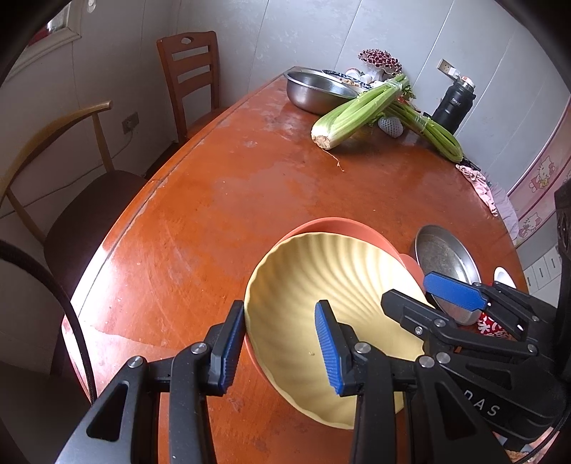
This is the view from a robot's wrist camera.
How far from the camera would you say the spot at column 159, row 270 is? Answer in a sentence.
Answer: From where the picture was taken, the spot at column 159, row 270 is about 157 millimeters away.
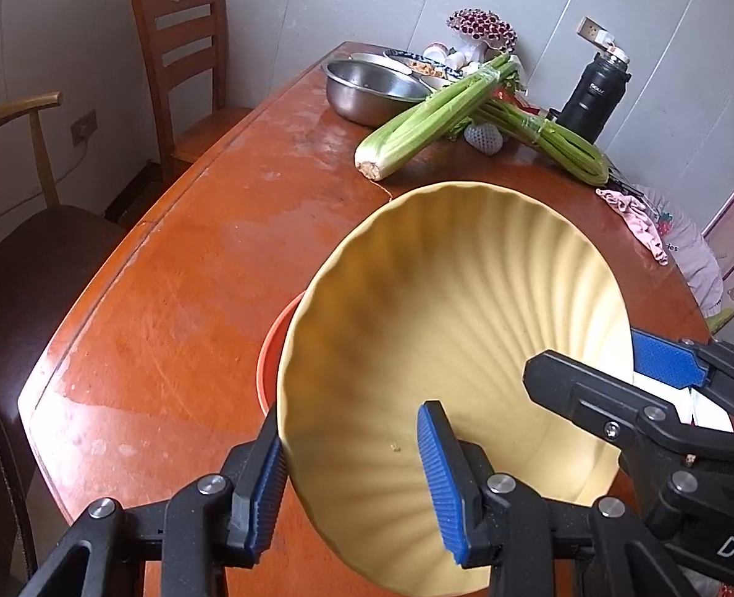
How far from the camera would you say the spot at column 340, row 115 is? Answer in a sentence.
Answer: From where the picture was taken, the spot at column 340, row 115 is about 506 millimeters away.
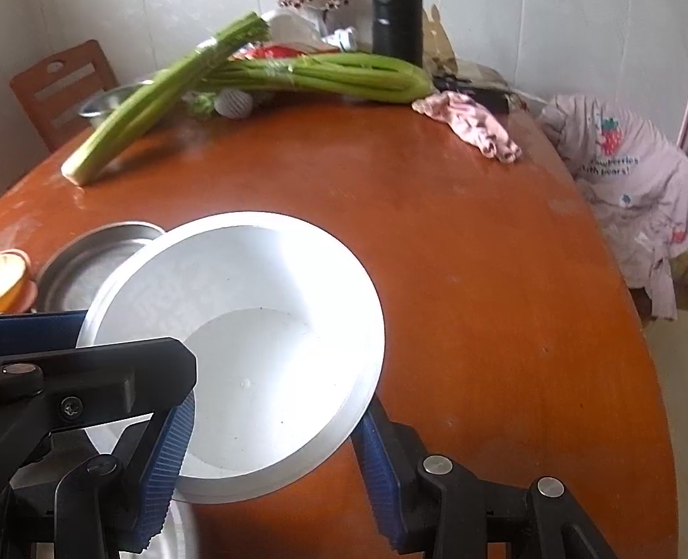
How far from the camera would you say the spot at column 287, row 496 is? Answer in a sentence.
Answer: From where the picture was taken, the spot at column 287, row 496 is about 189 millimeters away.
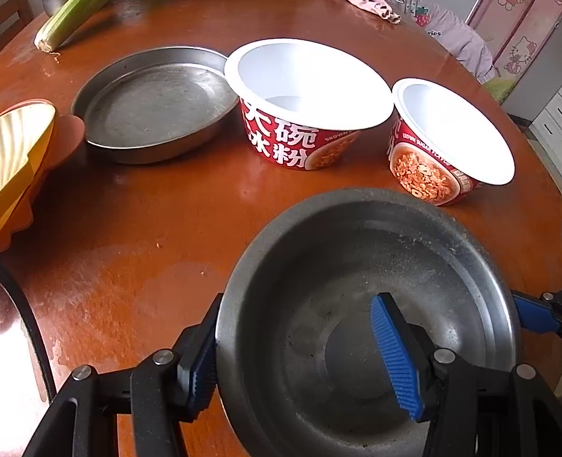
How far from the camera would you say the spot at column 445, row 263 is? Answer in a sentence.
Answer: From where the picture was taken, the spot at column 445, row 263 is about 135 millimeters away.
